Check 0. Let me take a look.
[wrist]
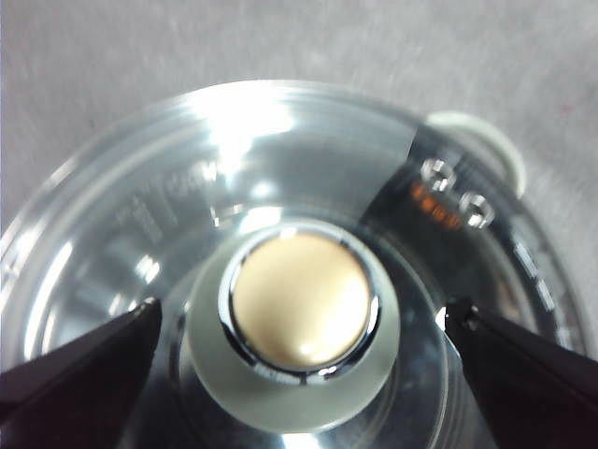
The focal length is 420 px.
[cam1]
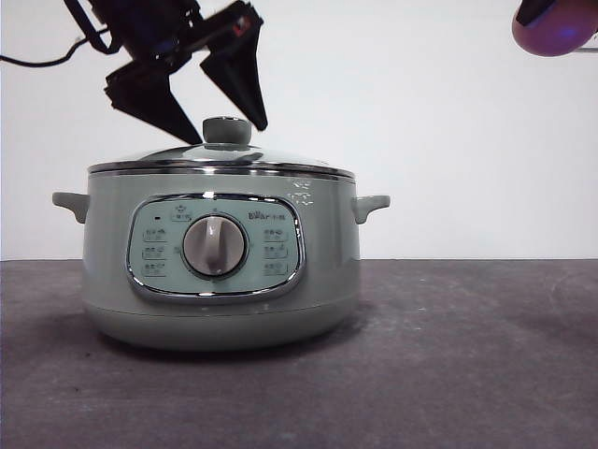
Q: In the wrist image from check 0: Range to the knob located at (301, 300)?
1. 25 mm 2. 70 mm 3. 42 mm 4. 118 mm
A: 4
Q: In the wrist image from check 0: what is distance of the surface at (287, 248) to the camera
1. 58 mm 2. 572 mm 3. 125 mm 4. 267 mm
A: 3
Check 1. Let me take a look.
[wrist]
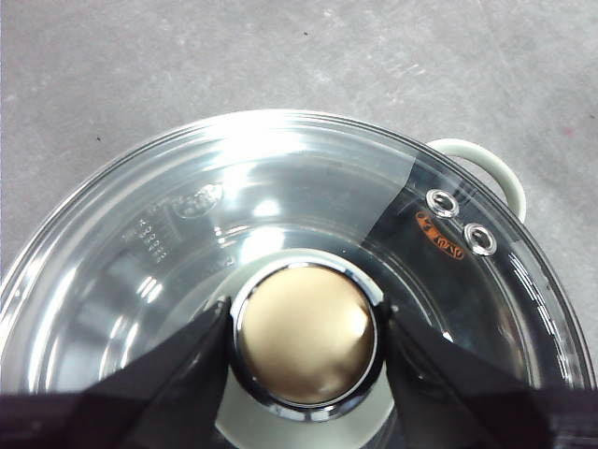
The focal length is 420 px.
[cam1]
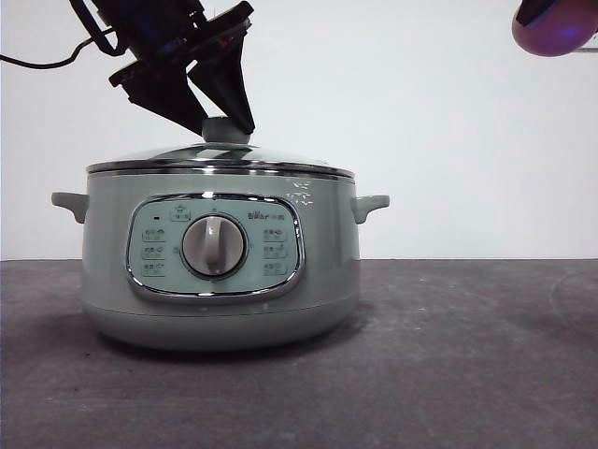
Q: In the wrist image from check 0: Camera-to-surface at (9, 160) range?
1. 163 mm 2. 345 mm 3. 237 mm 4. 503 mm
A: 2
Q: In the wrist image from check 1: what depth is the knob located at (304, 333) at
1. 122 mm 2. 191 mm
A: 1
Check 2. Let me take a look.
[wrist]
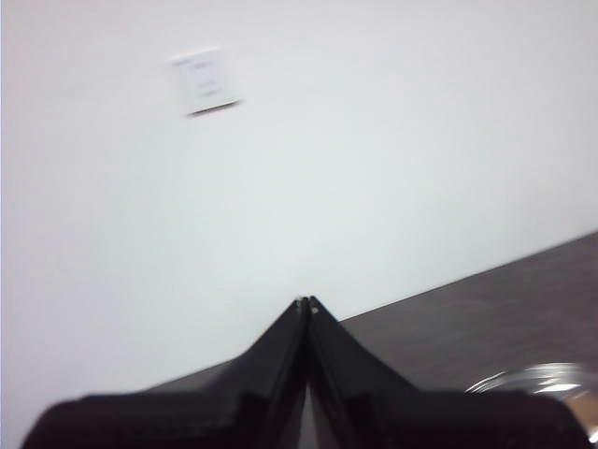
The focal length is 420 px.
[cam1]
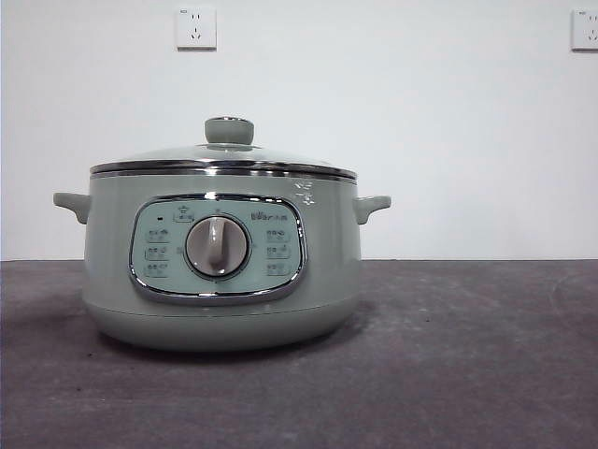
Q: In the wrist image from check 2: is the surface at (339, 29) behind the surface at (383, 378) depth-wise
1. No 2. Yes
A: 2
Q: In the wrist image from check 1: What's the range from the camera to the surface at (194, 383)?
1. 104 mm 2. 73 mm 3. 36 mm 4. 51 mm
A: 1
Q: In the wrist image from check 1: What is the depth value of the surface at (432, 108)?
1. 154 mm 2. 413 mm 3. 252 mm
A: 2
